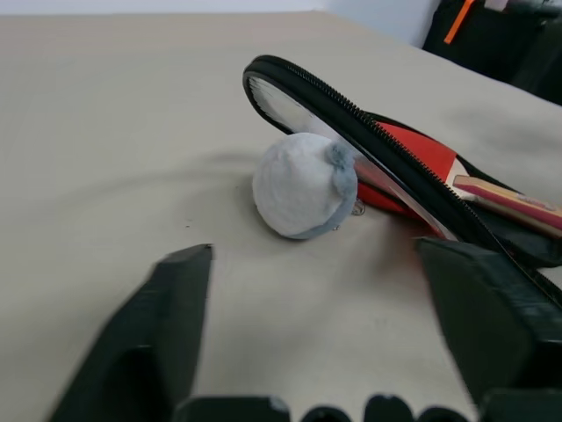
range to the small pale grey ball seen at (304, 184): 193 mm
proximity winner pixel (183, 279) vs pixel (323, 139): pixel (183, 279)
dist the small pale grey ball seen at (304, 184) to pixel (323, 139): 30 mm
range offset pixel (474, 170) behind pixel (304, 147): 148 mm
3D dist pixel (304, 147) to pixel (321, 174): 19 mm
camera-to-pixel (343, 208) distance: 203 mm
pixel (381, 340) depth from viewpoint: 182 mm
